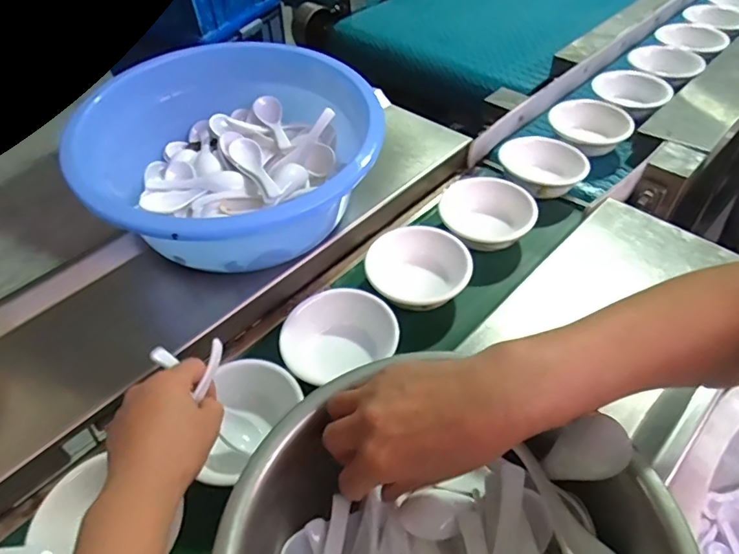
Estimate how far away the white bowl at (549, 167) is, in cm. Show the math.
Endpoints: (500, 165), (590, 165)
Physical size ≈ 12.1 cm
Size in the image = 590 − 500 = 90 px
Focal length ≈ 500 px
Distance from the camera = focal length × physical size ÷ size in the image = 500 × 12.1 ÷ 90 = 67.2 cm
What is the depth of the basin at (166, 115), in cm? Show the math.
Endpoints: (59, 146), (383, 146)
Physical size ≈ 38.5 cm
Size in the image = 383 − 59 = 324 px
Distance from the camera = focal length × physical size ÷ size in the image = 500 × 38.5 ÷ 324 = 59.4 cm
